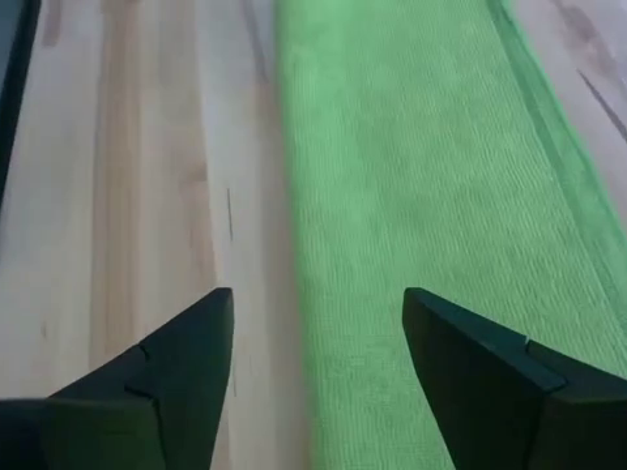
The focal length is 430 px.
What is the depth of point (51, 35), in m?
0.353
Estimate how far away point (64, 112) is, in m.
0.305
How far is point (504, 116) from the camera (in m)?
0.233
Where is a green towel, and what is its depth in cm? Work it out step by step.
Position in the image: (450, 201)
Edge pixels: (295, 240), (612, 212)
Size in the image = √((612 − 295)² + (240 − 212)²) = 318 px
True size ≈ 15.3 cm
Depth = focal length × true size / size in the image = 430 × 15.3 / 318 = 20.7 cm
